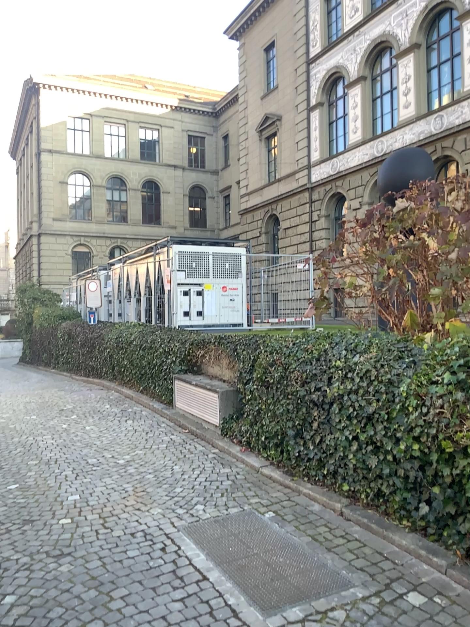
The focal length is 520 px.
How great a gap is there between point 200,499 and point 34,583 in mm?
1558

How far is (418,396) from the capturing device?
3.56 metres

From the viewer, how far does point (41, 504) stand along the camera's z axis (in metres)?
4.37

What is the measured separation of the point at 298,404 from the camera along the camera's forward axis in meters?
4.93

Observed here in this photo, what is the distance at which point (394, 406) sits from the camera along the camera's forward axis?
3.76 meters

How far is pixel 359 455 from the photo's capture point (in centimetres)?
409

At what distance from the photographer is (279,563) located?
10.8 ft

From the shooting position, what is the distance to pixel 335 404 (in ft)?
14.6

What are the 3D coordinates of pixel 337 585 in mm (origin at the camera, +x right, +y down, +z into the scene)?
(607, 1629, 3037)

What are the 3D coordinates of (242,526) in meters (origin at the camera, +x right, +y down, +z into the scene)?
(0.06, 1.63, 3.84)

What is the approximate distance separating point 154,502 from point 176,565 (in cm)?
108

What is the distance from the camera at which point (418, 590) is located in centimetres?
296

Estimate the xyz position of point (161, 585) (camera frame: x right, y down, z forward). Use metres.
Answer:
(-0.43, 1.67, 3.11)

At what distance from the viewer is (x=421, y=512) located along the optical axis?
352 cm
